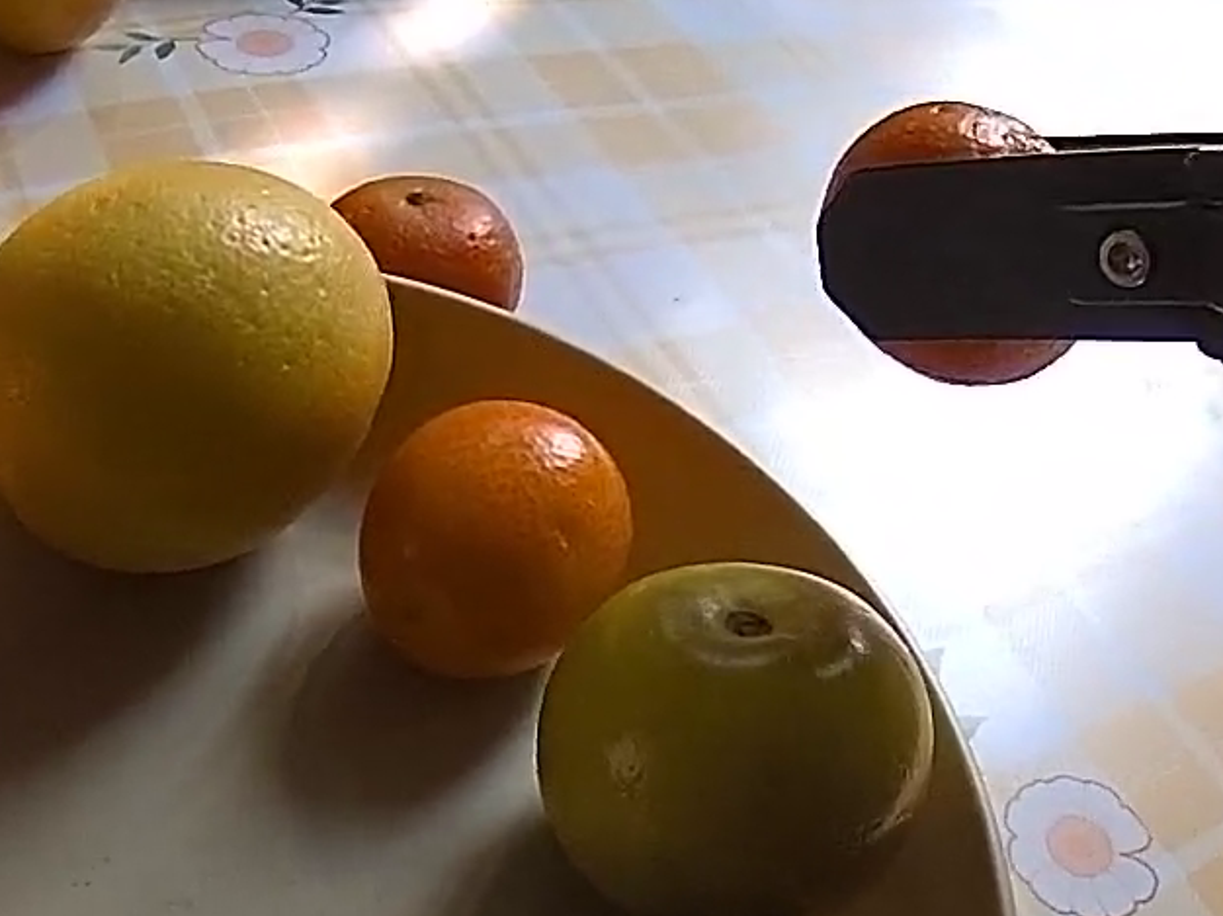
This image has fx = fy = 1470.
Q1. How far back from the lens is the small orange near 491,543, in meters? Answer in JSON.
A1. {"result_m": 0.189}

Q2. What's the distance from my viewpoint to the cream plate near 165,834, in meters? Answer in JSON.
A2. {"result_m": 0.176}

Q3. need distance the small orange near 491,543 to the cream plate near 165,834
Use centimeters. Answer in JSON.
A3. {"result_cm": 5.7}

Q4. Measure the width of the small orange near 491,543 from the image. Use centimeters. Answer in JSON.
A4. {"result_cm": 3.7}

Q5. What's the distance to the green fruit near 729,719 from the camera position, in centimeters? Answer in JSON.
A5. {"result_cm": 16.1}

